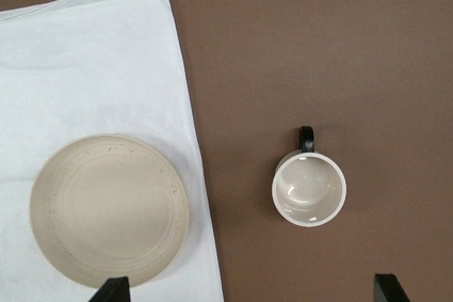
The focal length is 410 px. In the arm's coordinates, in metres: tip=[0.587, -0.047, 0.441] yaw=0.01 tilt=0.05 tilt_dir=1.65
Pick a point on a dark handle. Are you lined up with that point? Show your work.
Dark handle: pixel (306, 136)
Where the gripper would land: (270, 154)
Offset right in the picture ≈ 0.050 m
Offset up in the picture ≈ 0.029 m
Picture right, in the arm's axes = (cos(yaw), sin(yaw)) = (cos(0.01), sin(0.01)) = (1.000, 0.010)
Picture up, in the arm's axes = (-sin(yaw), cos(yaw)) = (-0.010, 1.000)
Move = offset right × picture right + offset up × picture up = 0.050 × (1.000, 0.010) + 0.029 × (-0.010, 1.000) = (0.050, 0.030) m
Goal = tip + move = (0.587, -0.047) + (0.050, 0.030) = (0.637, -0.017) m
Length of the move = √(0.050² + 0.030²) = 0.058 m
Lined up (within 0.02 m)? 0.058 ≥ 0.02, so no
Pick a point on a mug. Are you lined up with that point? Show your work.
Mug: pixel (309, 184)
Where the gripper would land: (270, 154)
Offset right in the picture ≈ 0.057 m
Offset up in the picture ≈ -0.044 m
Picture right, in the arm's axes = (cos(yaw), sin(yaw)) = (cos(0.01), sin(0.01)) = (1.000, 0.010)
Picture up, in the arm's axes = (-sin(yaw), cos(yaw)) = (-0.010, 1.000)
Move = offset right × picture right + offset up × picture up = 0.057 × (1.000, 0.010) + (-0.044) × (-0.010, 1.000) = (0.057, -0.043) m
Goal = tip + move = (0.587, -0.047) + (0.057, -0.043) = (0.644, -0.090) m
Length of the move = √(0.057² + (-0.043)²) = 0.071 m
Lined up (within 0.02 m)? 0.071 ≥ 0.02, so no
